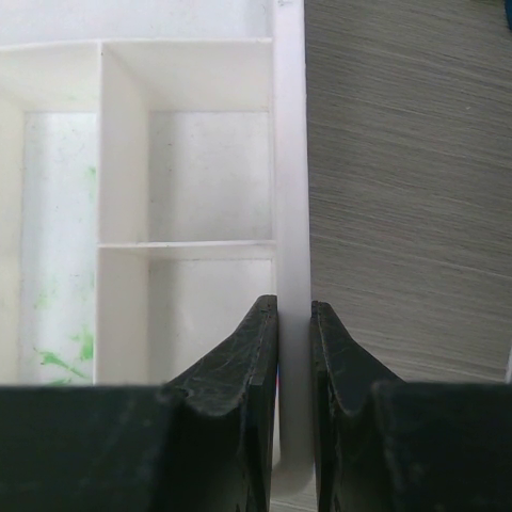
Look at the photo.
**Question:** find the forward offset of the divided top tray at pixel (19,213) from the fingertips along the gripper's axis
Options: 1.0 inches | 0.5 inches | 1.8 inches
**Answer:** 1.8 inches

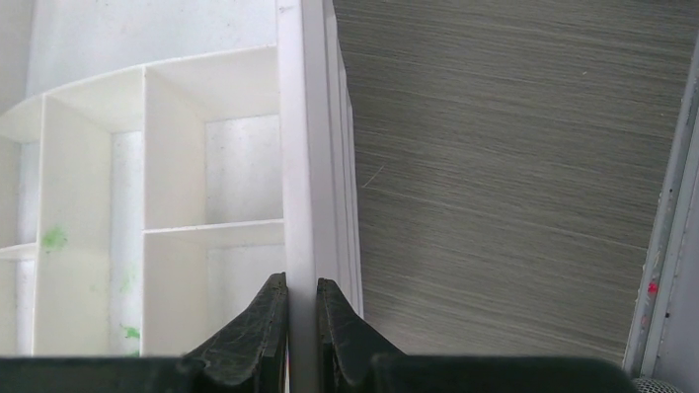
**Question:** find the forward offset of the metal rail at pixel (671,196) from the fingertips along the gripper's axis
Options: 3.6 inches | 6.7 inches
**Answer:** 6.7 inches

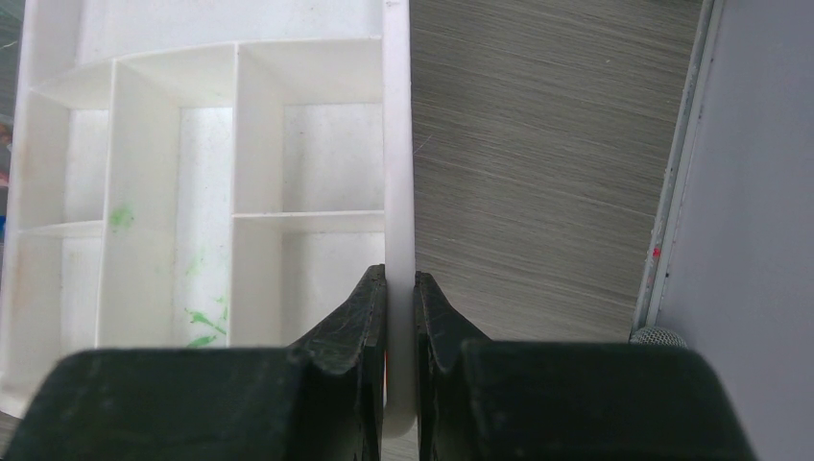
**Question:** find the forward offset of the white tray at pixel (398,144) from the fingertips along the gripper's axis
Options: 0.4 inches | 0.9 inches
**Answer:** 0.9 inches

